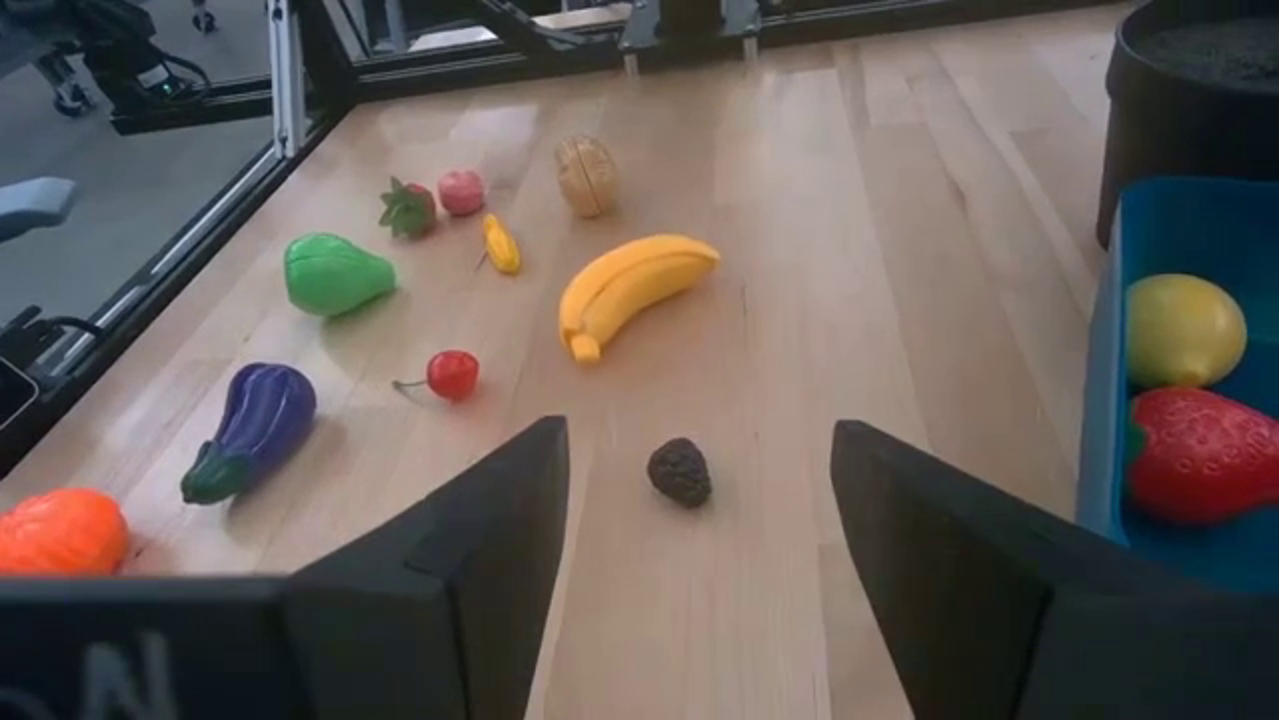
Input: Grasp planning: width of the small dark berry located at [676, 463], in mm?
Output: 27
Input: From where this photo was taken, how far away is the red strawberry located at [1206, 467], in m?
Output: 0.200
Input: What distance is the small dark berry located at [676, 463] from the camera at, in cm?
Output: 25.8
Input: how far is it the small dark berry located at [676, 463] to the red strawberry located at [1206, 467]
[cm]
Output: 17.2
